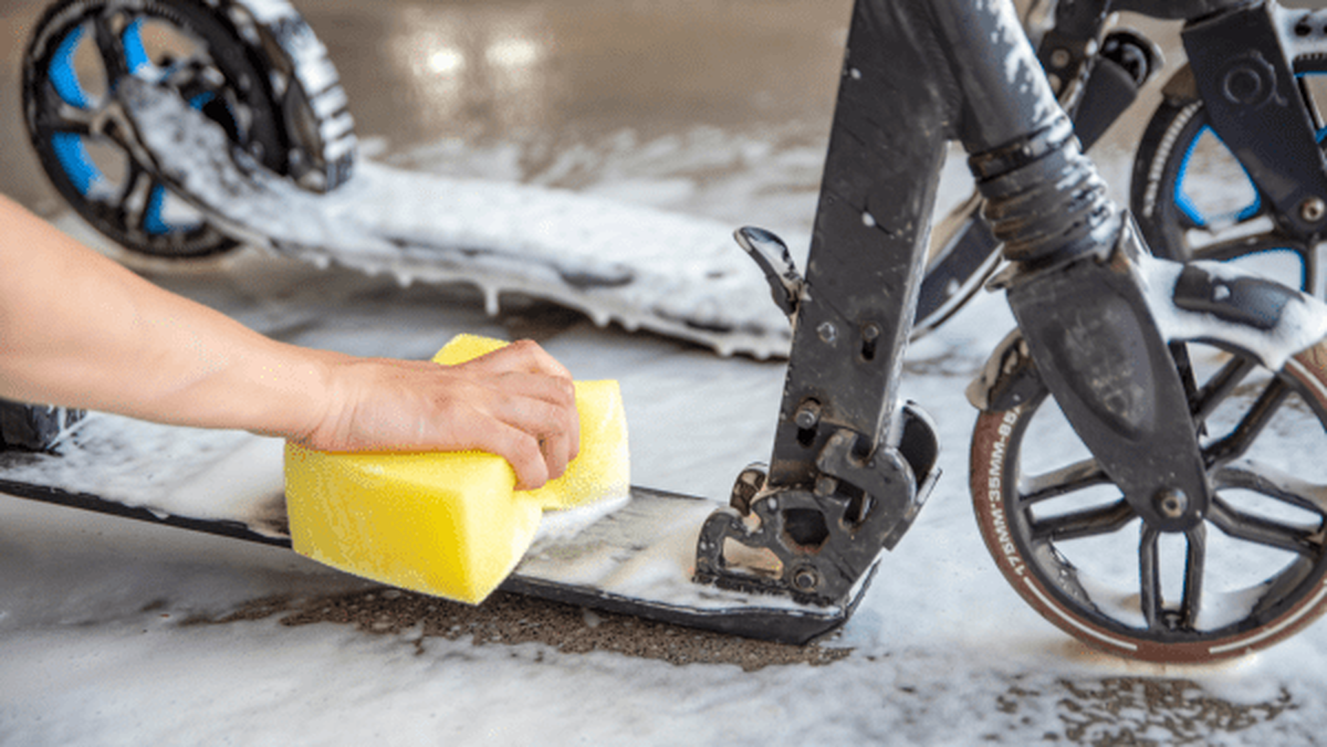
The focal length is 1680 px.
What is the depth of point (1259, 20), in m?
0.959
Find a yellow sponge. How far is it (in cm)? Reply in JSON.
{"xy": [445, 502], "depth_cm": 76.4}
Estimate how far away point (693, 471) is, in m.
1.030
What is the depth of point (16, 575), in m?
0.932
